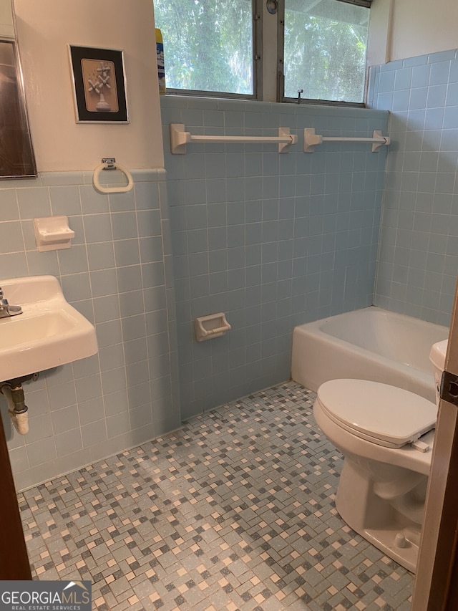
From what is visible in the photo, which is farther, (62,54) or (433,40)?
(433,40)

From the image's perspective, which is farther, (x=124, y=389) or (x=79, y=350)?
(x=124, y=389)

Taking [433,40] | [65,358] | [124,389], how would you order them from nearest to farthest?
1. [65,358]
2. [124,389]
3. [433,40]

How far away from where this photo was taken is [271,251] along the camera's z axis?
2408 mm

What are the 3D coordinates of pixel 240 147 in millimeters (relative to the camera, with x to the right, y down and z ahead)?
(56, -743, 2148)

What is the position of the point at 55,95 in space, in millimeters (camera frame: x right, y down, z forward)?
(-602, -728, 1580)

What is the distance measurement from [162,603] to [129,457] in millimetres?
750

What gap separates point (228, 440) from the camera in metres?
2.16

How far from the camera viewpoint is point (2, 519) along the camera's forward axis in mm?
834

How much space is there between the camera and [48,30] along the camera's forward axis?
1.52 metres

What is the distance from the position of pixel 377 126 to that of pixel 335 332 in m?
1.23

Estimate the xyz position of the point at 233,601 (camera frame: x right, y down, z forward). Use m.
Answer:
(0.01, 0.89, 1.38)

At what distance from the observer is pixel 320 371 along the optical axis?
99.8 inches

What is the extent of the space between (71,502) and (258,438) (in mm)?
859

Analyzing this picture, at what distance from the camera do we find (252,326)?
247cm

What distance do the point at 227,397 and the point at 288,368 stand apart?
0.45m

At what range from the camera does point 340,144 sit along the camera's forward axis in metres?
2.50

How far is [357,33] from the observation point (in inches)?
105

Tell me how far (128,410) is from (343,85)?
2202mm

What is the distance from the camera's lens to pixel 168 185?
1.98 meters

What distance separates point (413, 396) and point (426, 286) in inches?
48.9

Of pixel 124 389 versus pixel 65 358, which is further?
pixel 124 389

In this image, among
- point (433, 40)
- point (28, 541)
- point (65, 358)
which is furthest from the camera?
point (433, 40)
